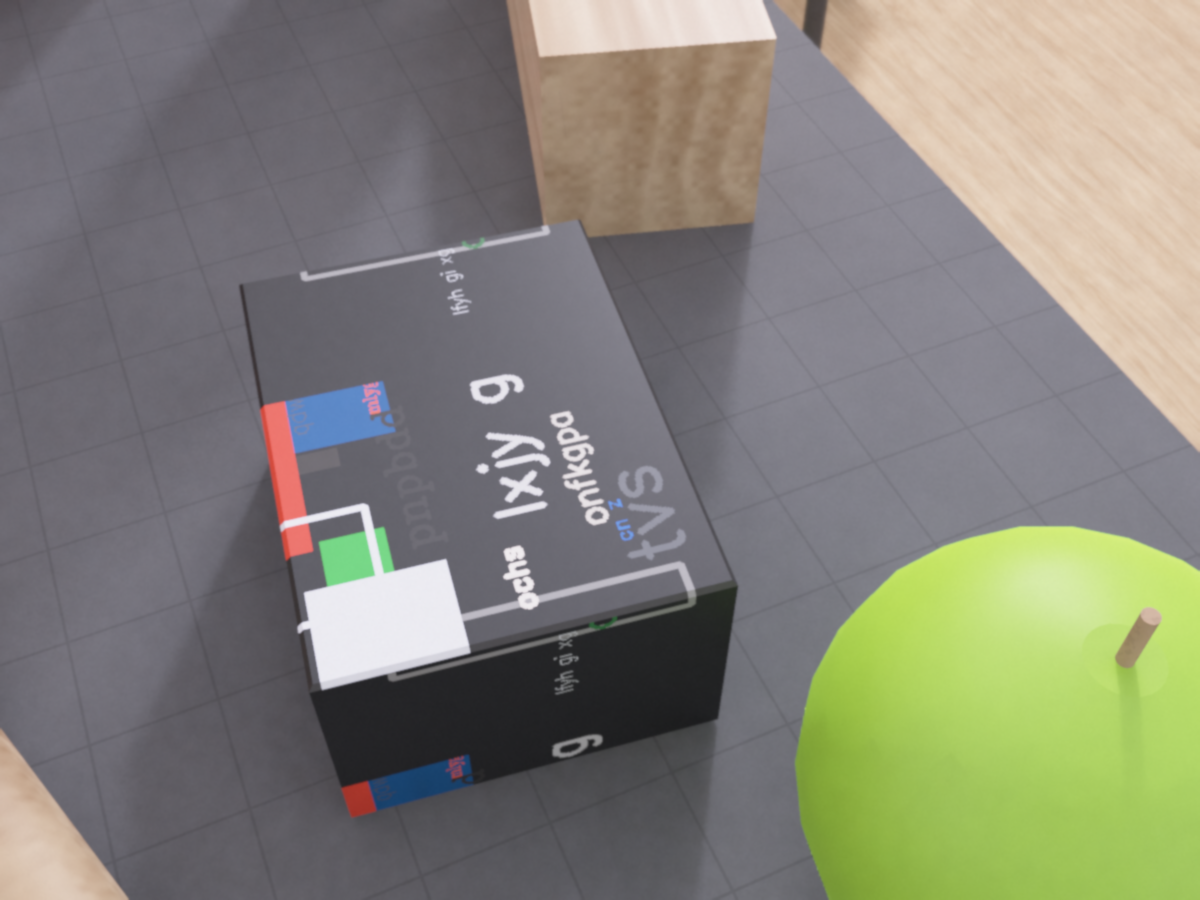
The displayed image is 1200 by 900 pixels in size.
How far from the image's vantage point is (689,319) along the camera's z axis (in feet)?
0.982

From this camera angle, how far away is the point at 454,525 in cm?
20.7

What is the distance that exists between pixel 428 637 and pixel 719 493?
90mm

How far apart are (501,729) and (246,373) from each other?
0.377 ft

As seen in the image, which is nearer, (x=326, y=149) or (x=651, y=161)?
(x=651, y=161)

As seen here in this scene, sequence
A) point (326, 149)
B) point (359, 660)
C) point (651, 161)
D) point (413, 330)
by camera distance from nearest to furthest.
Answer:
point (359, 660) < point (413, 330) < point (651, 161) < point (326, 149)

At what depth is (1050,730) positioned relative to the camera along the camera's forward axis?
0.161m

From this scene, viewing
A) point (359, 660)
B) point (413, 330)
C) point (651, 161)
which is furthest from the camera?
point (651, 161)

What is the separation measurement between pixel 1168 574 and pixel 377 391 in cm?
12.7

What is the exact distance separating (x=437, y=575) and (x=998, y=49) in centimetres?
198.6

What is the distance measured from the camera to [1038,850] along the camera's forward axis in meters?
0.158

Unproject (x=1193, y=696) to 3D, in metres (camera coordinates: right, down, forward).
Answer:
(0.073, 0.031, 0.163)

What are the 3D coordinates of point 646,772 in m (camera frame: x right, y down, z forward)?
(0.008, 0.056, 0.228)

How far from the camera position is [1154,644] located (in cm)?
16.7

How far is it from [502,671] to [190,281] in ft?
0.500

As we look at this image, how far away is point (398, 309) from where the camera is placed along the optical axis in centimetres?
23.8

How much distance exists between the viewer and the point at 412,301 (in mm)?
239

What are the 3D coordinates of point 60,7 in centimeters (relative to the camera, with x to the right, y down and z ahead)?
(-15.6, -12.8, 38.0)

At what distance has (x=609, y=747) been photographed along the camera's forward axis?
0.755 ft

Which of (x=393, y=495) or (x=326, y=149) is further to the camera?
(x=326, y=149)

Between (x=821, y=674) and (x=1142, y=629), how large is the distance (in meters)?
0.049

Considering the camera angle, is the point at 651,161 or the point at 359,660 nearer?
the point at 359,660

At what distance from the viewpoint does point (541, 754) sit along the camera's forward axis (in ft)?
0.737
